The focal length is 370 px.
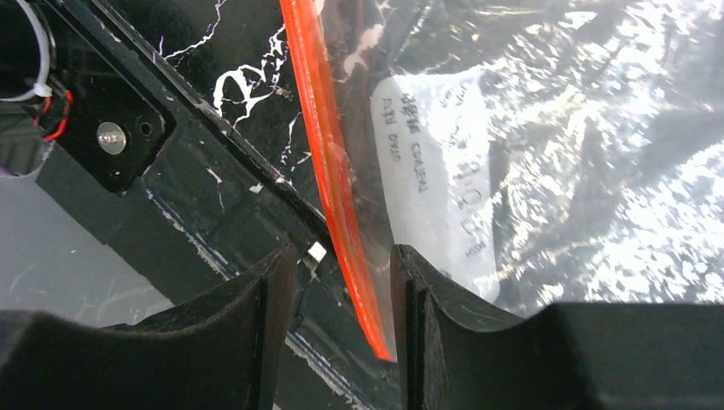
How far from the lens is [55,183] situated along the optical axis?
0.829ft

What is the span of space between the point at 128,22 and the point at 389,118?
0.161 meters

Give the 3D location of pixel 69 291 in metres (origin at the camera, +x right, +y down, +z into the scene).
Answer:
(-0.225, 0.064, 0.281)

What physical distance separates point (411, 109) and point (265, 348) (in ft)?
0.427

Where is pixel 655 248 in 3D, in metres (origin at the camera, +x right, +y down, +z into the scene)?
(0.151, 0.021, 0.189)

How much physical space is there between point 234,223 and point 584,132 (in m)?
0.204

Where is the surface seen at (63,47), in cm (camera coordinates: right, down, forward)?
(-17.6, -9.5, 21.5)

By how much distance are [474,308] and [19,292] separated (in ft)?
1.213

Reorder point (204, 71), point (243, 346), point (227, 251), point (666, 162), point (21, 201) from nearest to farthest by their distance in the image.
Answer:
point (243, 346)
point (666, 162)
point (204, 71)
point (227, 251)
point (21, 201)

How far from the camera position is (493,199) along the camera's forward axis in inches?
7.79

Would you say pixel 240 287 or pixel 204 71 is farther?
pixel 204 71

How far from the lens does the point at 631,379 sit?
30 mm

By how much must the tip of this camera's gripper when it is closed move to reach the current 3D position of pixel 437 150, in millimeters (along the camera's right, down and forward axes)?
(47, -47, 40)

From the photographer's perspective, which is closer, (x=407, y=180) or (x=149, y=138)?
(x=407, y=180)

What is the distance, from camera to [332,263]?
0.232 m

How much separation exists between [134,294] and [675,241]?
1.113ft

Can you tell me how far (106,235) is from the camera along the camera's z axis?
10.12 inches

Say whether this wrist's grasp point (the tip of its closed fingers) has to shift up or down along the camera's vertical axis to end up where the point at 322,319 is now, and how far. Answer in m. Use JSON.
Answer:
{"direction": "down", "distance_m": 0.055}

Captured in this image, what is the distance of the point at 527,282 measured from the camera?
0.681ft

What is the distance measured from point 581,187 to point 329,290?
15.6 centimetres

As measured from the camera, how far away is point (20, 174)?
25.7 cm

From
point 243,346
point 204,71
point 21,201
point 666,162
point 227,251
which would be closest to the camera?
point 243,346

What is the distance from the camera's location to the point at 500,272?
20.9 cm

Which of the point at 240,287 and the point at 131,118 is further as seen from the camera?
the point at 131,118

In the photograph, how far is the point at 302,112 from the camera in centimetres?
18.5

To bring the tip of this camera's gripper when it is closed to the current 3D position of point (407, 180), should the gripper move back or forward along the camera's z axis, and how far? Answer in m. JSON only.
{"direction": "forward", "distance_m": 0.048}

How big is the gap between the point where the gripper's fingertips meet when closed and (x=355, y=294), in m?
0.068
